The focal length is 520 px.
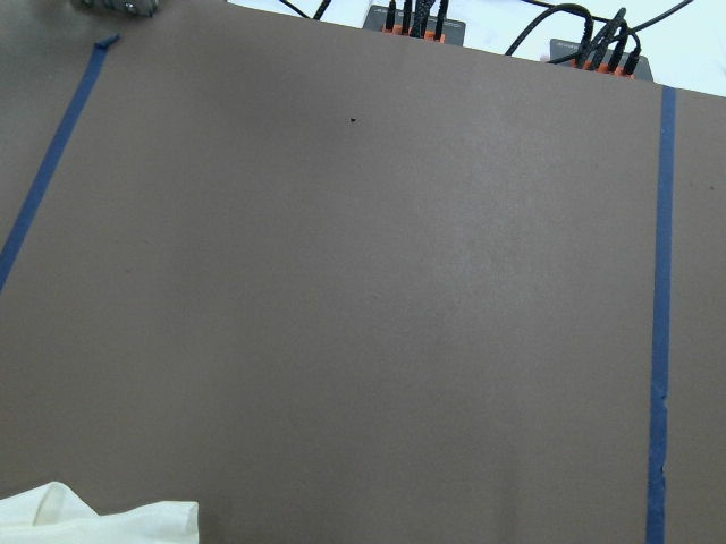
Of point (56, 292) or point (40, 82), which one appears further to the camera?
point (40, 82)

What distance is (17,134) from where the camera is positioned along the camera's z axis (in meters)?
0.347

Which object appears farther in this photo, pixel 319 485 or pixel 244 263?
pixel 244 263

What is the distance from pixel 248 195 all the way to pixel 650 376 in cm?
27.1

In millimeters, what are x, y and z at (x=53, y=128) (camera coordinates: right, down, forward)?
(-207, -95, 349)

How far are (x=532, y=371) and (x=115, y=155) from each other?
0.976 ft

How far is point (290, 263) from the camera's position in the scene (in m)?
0.325

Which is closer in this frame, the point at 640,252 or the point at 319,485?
the point at 319,485

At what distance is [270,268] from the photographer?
324 mm

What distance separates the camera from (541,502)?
0.286m

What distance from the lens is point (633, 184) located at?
35.4 centimetres

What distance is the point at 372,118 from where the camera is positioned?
14.28 inches

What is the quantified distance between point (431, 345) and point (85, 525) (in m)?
0.209

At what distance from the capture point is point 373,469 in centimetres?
28.8

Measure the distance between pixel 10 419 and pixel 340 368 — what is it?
0.603ft

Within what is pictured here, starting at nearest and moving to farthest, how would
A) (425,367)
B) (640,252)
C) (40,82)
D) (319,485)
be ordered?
(319,485), (425,367), (640,252), (40,82)

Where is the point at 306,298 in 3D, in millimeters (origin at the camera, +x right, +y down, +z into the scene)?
(-35, 17, 318)

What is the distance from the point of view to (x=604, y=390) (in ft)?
1.009

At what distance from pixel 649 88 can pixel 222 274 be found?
32.9cm

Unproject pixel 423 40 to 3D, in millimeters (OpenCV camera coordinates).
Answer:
(44, -170, 387)

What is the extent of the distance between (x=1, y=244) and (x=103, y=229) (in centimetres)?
6.1

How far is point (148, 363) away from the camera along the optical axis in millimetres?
302

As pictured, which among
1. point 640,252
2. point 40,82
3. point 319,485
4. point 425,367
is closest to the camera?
point 319,485
